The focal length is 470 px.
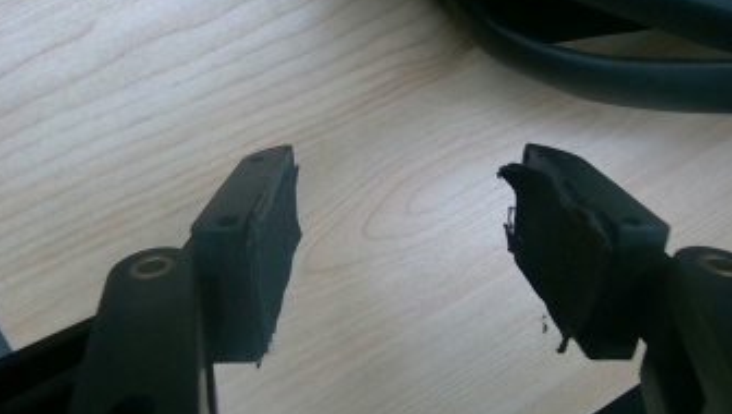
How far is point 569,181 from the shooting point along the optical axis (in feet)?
0.307

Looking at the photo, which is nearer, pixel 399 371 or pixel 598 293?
pixel 598 293

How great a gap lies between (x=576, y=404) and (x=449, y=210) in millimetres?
111

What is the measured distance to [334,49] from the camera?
20.3cm

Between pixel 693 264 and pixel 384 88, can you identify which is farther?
pixel 384 88

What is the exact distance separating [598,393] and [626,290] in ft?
0.574

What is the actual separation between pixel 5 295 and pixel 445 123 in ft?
0.637

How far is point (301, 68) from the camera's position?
0.202 metres

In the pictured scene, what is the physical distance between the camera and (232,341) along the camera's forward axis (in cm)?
8.4

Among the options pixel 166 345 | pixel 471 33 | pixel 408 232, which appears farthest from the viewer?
pixel 408 232

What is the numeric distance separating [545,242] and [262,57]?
0.484 feet

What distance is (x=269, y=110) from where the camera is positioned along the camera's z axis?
0.200 meters

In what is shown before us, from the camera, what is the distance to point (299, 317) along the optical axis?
0.204 metres

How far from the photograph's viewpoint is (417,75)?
8.21 inches

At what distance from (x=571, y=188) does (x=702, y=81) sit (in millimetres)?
116

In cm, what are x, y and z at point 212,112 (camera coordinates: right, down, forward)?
(-6.4, -4.0, 19.8)

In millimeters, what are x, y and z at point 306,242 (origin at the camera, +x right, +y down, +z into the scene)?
(-26, 15, 204)

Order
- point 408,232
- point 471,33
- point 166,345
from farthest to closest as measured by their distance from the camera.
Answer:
point 408,232 > point 471,33 > point 166,345

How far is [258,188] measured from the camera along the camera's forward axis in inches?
3.66

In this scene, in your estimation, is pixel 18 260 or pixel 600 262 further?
pixel 18 260

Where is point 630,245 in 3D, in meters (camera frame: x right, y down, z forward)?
(0.043, 0.006, 0.076)

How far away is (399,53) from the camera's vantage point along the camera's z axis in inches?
8.16

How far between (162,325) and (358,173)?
0.482 ft
